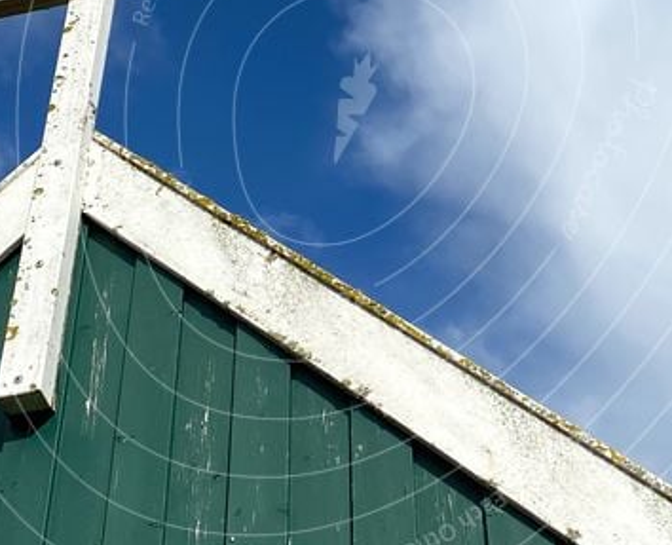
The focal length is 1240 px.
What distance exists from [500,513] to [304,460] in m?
0.65

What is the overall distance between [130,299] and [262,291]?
54cm

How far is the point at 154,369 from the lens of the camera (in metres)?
4.41

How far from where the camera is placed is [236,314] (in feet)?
14.4

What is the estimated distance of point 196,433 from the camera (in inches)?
165

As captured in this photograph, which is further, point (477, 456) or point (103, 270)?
point (103, 270)

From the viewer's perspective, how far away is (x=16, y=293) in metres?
4.54

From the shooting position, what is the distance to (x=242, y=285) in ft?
14.6

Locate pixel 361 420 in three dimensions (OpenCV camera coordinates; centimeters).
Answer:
(8, 48, 412)

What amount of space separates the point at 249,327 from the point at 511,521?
1.14 metres

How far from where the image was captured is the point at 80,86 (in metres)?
5.01

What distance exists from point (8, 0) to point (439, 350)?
2.66 m

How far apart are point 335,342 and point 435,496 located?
64 cm

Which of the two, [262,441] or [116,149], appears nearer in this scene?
[262,441]

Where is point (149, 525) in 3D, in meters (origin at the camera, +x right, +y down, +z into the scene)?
(-0.60, 0.80, 4.04)

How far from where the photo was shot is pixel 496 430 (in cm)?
400

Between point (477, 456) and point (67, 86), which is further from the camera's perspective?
point (67, 86)

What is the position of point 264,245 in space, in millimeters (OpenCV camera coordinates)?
(-259, -98, 4514)

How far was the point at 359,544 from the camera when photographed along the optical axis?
388 cm

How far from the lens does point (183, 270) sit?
14.9 feet

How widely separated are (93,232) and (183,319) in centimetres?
62
